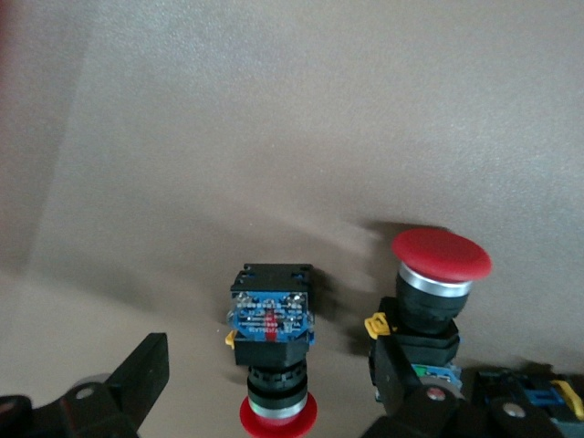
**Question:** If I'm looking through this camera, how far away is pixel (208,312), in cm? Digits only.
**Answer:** 18.2

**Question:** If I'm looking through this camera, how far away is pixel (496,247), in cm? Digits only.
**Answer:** 16.1

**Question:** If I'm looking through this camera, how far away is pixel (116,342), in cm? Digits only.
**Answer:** 19.3

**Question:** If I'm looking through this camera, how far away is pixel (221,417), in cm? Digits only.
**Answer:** 20.4

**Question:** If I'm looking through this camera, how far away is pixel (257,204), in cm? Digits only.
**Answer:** 16.2

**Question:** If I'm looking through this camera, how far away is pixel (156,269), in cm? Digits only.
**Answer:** 17.7

